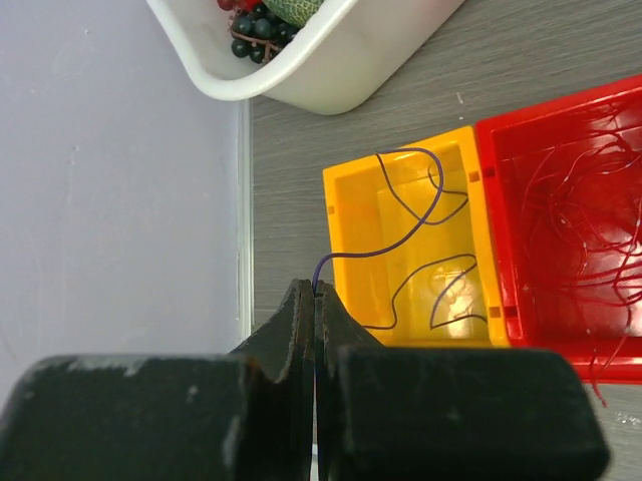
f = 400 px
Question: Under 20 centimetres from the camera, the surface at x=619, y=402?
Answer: no

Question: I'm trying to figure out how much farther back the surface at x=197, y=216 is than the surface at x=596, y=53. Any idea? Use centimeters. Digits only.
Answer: 20.6

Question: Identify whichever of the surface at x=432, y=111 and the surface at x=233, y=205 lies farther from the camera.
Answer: surface at x=233, y=205

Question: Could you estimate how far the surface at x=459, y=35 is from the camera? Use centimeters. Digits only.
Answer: 33.7

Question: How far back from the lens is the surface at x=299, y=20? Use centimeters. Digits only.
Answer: 34.4

